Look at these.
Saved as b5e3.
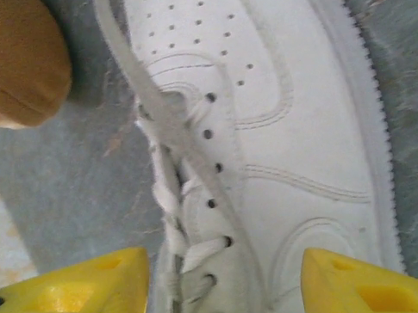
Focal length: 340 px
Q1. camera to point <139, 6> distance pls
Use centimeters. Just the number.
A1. 14.2

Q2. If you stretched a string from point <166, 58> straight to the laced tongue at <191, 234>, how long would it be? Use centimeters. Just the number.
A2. 6.9

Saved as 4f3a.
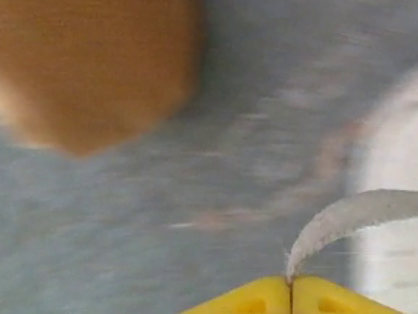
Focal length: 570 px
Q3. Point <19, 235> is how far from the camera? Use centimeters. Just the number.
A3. 39.8

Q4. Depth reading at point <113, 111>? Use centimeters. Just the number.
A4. 22.0

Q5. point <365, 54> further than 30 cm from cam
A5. no

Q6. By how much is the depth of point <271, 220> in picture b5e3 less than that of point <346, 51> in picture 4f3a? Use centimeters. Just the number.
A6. 8.1

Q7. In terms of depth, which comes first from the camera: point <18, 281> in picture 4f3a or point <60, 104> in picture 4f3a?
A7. point <60, 104> in picture 4f3a

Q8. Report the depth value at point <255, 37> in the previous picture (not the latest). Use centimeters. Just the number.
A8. 12.4

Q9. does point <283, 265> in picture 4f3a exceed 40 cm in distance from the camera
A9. no

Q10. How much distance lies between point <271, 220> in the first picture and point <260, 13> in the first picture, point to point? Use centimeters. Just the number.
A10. 7.8

